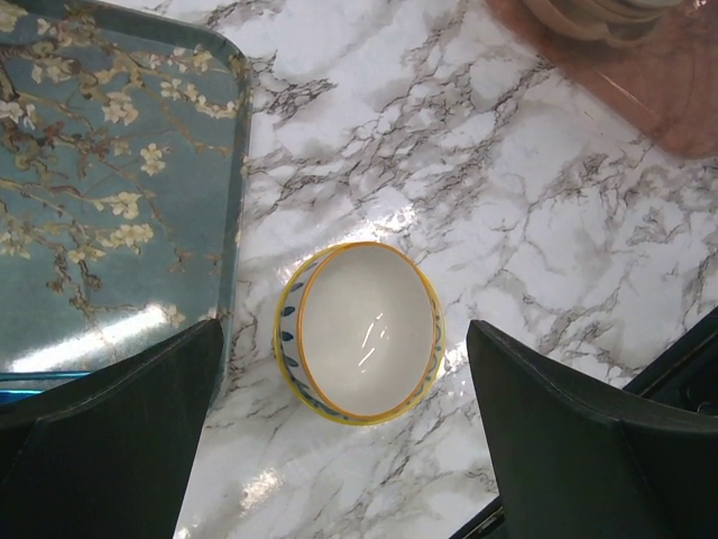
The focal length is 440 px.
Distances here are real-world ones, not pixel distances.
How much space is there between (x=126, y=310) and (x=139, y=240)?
50mm

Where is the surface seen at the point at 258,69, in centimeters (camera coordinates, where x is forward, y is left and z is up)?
(36.8, 8.7, 17.3)

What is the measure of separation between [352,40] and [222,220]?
21.2 centimetres

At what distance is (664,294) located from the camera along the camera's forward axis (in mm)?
465

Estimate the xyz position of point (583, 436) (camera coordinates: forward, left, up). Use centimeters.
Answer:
(7.2, -3.7, -2.7)

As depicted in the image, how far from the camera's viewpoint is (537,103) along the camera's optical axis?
18.09 inches

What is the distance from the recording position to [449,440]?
0.359 metres

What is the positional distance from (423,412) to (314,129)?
25.2 cm

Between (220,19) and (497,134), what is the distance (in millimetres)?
273

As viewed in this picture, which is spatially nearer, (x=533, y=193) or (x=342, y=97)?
(x=342, y=97)

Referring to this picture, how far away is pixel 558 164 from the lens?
452 millimetres

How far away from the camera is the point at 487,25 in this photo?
45.9 cm

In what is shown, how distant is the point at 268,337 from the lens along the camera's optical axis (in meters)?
0.329

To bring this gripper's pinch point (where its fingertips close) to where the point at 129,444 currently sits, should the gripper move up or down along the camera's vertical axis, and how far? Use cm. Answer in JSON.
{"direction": "down", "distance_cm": 1.7}

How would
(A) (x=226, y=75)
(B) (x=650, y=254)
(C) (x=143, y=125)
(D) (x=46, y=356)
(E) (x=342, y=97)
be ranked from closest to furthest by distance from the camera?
(D) (x=46, y=356)
(C) (x=143, y=125)
(A) (x=226, y=75)
(E) (x=342, y=97)
(B) (x=650, y=254)

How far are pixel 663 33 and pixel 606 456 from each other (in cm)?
68.1

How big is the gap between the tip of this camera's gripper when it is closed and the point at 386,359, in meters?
0.197

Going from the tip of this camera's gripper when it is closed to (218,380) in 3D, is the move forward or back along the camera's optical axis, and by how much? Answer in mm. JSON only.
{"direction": "forward", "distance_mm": 147}

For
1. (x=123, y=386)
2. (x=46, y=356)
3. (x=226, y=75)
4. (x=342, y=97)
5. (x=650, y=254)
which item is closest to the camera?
(x=123, y=386)

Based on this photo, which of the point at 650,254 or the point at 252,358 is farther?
the point at 650,254

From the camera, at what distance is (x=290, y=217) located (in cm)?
35.2

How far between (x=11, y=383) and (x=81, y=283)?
0.072 meters

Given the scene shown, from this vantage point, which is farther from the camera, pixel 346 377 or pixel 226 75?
pixel 226 75

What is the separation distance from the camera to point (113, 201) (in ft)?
1.009

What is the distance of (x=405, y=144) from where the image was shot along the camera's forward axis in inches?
15.70

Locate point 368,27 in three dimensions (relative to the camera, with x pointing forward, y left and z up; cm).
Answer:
(41.1, -0.6, 23.3)

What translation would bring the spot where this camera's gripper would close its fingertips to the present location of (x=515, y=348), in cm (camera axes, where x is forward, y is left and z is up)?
(-3.6, -4.6, 0.0)
